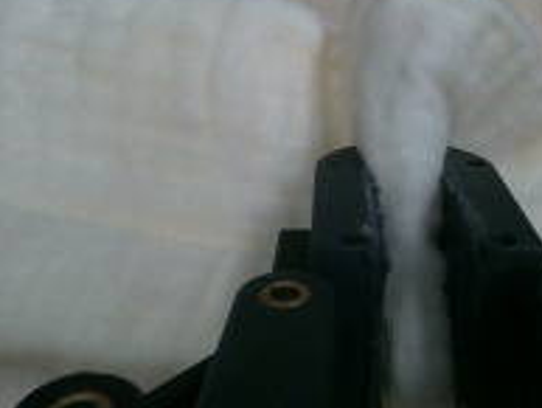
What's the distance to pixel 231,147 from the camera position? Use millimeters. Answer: 101
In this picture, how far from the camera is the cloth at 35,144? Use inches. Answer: 4.6
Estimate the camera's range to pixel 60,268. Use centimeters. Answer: 9.6
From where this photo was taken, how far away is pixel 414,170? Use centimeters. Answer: 9.3
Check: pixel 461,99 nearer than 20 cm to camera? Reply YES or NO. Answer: YES
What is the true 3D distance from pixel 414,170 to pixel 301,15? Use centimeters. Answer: 3.7
